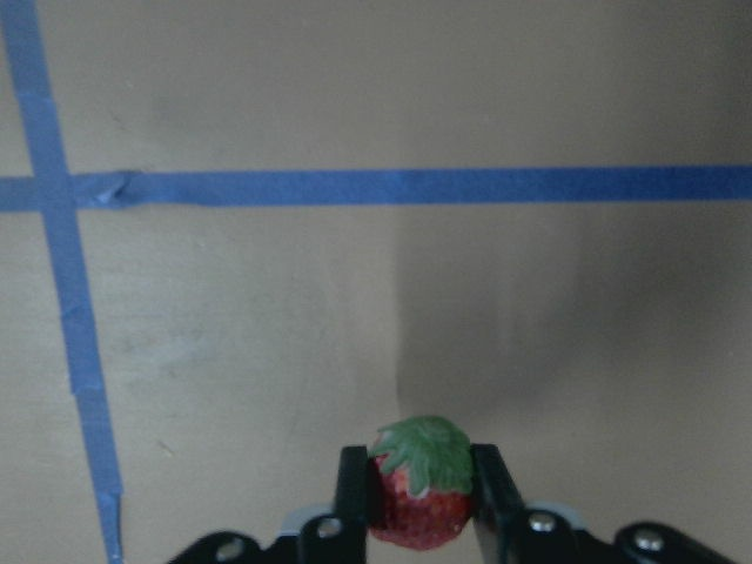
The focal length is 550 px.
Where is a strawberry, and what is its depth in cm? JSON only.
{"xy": [418, 455], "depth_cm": 14.2}
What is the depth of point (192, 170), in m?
0.154
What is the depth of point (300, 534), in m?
0.112
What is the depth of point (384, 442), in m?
0.147
